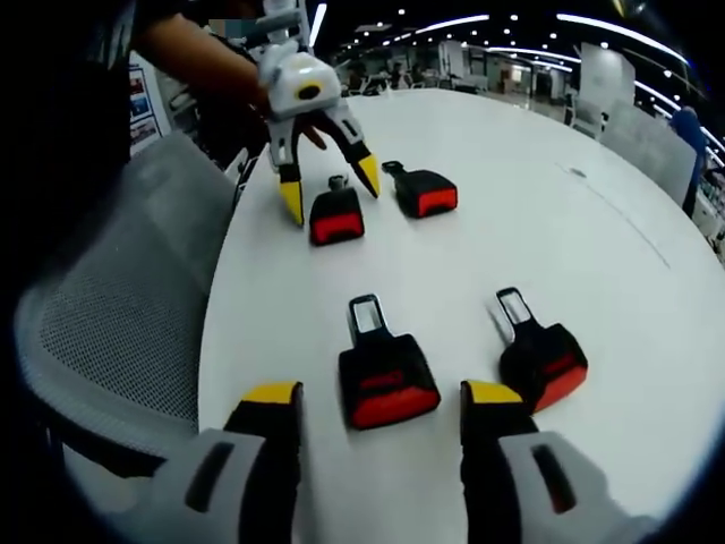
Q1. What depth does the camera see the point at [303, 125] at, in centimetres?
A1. 24.3 centimetres

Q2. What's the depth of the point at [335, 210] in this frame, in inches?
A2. 8.3 inches

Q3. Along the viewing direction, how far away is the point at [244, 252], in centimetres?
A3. 24.3 centimetres

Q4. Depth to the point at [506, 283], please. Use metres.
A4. 0.168 metres

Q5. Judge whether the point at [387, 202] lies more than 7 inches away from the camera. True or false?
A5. true

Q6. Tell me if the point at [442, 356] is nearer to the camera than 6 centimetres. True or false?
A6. false

